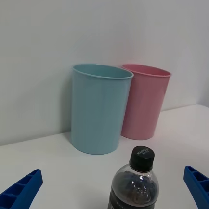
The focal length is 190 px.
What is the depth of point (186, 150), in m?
0.618
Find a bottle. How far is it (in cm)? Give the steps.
Pixel: (131, 203)
Edges: (109, 196), (154, 204)
Span in pixels = sqrt((154 - 109)^2 + (204 - 196)^2) = 46 px
Real span ≈ 6.6 cm
Distance from the camera = focal length * real span / span in pixels = 190 * 6.6 / 46 = 27.3 cm
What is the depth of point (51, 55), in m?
0.496
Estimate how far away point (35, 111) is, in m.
0.535
